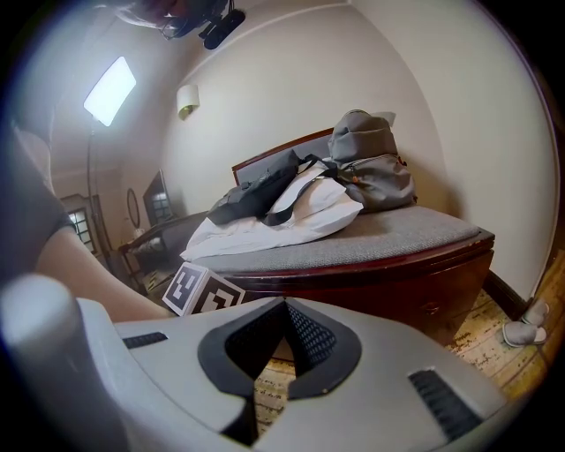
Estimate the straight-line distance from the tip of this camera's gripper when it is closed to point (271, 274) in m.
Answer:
0.16

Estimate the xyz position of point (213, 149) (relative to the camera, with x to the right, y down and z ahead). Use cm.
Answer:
(-53.6, -61.5, 86.5)

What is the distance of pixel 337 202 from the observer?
0.30 metres

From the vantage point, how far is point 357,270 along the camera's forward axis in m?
0.20

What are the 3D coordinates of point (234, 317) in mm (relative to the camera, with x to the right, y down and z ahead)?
(-30, 54, 70)

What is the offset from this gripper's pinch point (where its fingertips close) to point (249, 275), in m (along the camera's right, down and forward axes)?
(-0.068, 0.050, 0.176)

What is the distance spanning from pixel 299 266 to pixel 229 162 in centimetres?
90.6

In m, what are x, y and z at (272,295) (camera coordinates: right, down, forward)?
(-0.023, 0.139, 0.265)

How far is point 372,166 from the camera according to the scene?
0.36 metres

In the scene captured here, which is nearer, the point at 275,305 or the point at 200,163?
the point at 275,305

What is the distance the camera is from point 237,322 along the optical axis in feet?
0.21

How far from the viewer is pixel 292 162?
416 millimetres

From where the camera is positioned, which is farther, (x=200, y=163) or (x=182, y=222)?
(x=200, y=163)

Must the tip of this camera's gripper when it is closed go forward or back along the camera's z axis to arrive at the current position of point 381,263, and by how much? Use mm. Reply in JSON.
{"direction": "forward", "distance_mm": 83}

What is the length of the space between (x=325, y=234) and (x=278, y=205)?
0.20 meters

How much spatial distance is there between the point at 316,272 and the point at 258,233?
10.14 inches

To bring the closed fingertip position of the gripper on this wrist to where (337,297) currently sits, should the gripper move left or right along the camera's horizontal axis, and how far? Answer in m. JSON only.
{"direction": "right", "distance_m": 0.108}

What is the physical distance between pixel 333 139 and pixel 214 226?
0.61 m

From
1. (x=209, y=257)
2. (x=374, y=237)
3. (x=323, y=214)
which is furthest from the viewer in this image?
(x=209, y=257)

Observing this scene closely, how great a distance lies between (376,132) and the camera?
31.3cm

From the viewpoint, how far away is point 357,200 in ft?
1.39

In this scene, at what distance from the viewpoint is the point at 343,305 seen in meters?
0.22

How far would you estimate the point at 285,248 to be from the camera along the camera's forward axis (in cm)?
33.6

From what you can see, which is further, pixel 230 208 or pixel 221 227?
pixel 221 227

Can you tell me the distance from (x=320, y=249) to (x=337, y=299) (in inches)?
4.29

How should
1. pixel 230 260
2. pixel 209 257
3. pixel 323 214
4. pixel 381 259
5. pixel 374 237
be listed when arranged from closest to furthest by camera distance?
pixel 381 259 < pixel 374 237 < pixel 323 214 < pixel 230 260 < pixel 209 257

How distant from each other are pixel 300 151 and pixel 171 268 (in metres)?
1.22
